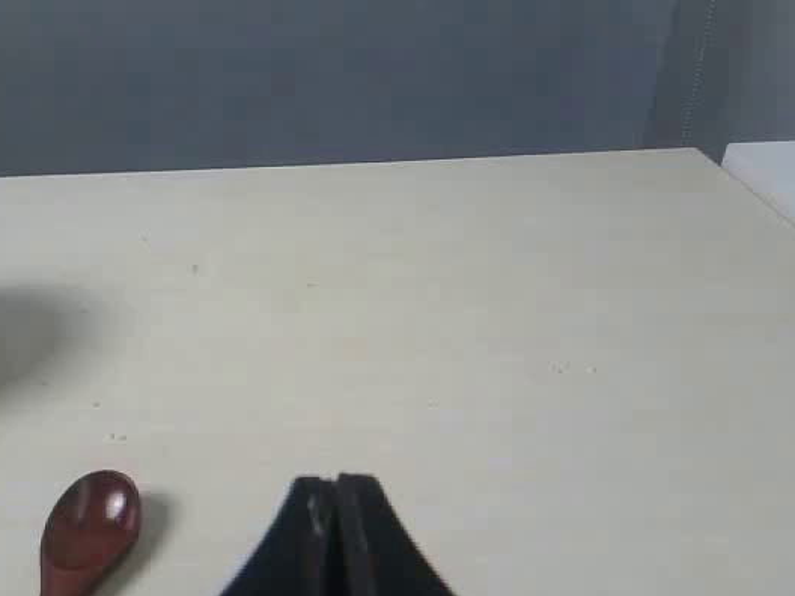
**Question:** From the wrist camera view, how far is the spoon near (x=94, y=523) from the fingertips, in millimeters?
**Answer:** approximately 228mm

